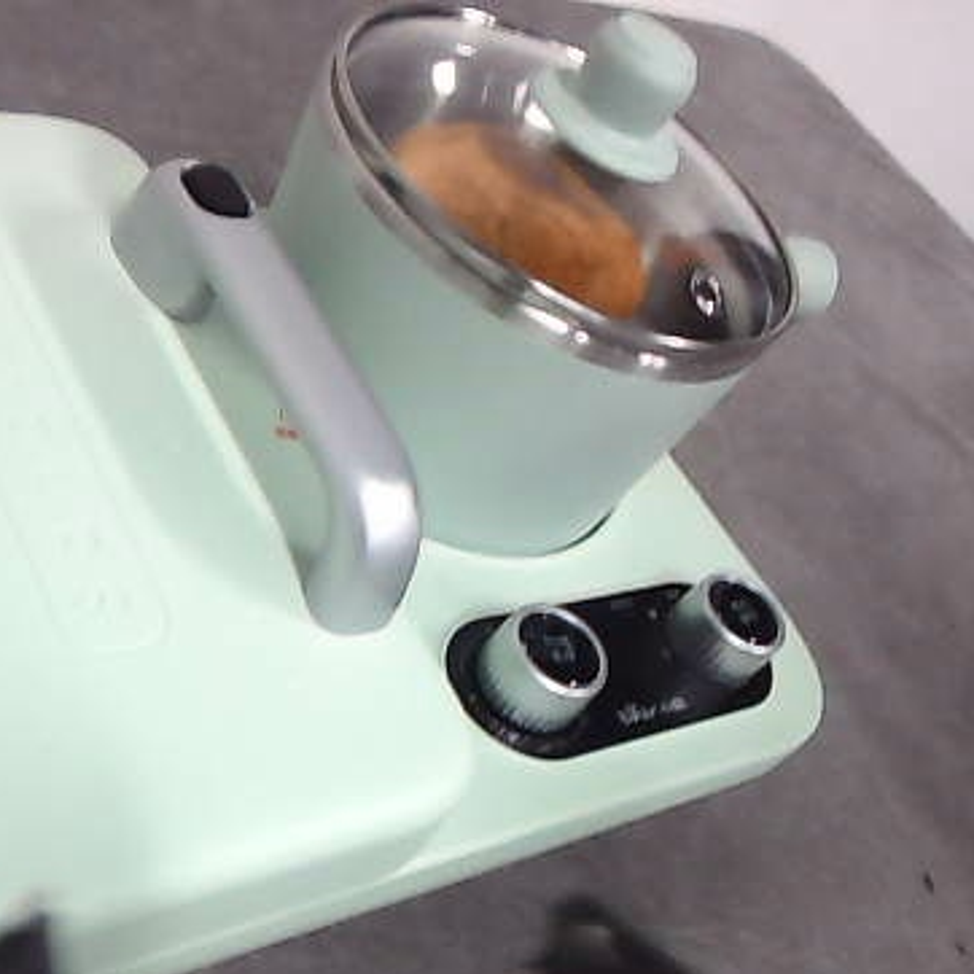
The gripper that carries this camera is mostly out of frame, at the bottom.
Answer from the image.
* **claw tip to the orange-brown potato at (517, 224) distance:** 30 centimeters.
